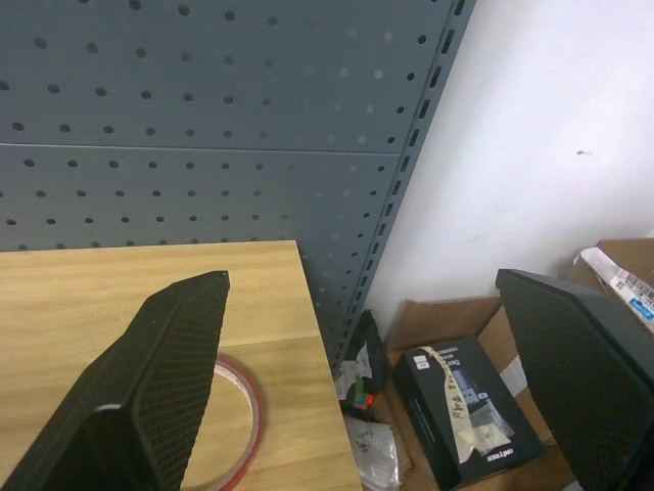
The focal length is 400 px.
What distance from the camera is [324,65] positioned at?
0.831ft

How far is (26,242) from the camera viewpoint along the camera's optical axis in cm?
28.9

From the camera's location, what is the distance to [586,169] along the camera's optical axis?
0.591 m

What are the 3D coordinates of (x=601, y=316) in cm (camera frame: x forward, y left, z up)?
(6.9, -4.8, -1.2)

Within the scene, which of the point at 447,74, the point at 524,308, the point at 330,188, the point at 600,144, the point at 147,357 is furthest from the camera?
the point at 600,144

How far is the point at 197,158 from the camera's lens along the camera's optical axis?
0.908ft

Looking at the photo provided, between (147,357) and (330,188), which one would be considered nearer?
(147,357)

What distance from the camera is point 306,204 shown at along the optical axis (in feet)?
1.092

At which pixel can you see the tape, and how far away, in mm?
[253, 394], 235 mm

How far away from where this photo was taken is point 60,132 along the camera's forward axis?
0.242 metres

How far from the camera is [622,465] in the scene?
0.203ft

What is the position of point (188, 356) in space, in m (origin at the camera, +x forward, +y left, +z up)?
(0.076, 0.025, -0.021)

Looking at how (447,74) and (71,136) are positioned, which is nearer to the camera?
(71,136)

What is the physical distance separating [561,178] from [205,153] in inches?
21.14

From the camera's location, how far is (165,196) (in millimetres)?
292

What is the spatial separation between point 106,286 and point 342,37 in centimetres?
23.3

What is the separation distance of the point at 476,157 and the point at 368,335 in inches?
15.69

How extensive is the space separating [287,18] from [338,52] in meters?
0.038
